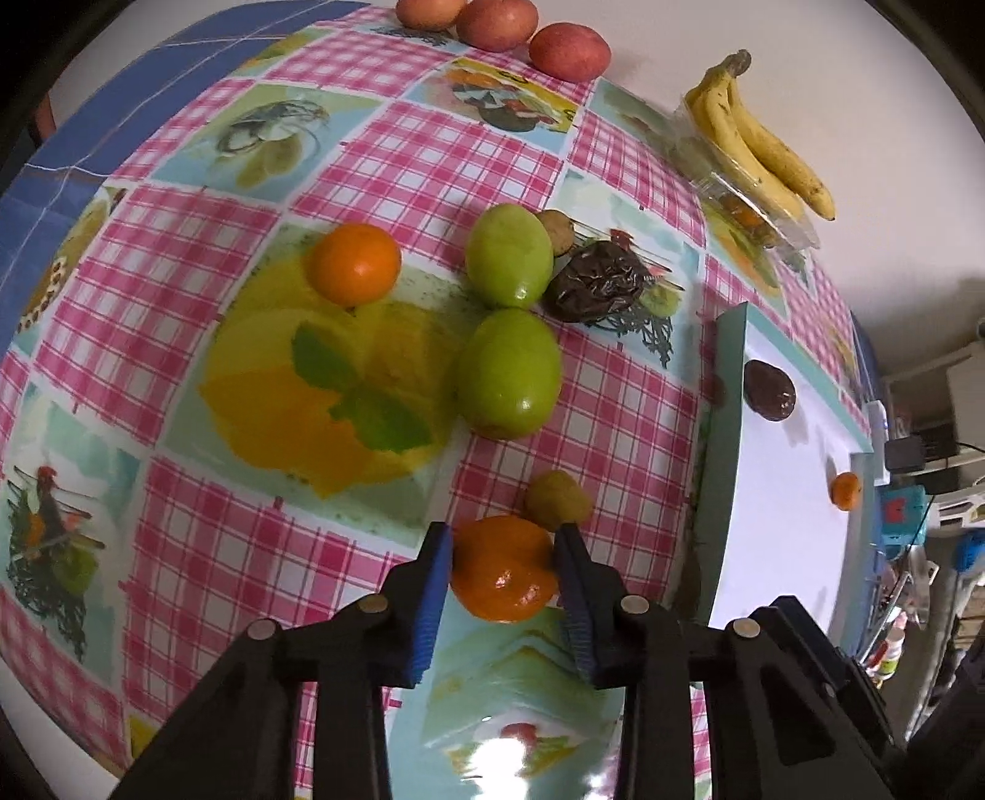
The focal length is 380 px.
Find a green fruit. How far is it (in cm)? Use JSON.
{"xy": [511, 359], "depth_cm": 12.1}
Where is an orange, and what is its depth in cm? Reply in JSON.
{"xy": [504, 579], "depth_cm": 10.9}
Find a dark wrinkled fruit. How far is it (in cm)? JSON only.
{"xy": [603, 279], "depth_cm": 15.5}
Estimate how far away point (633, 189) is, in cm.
20.7
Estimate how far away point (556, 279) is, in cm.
15.4
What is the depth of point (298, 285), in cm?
13.1
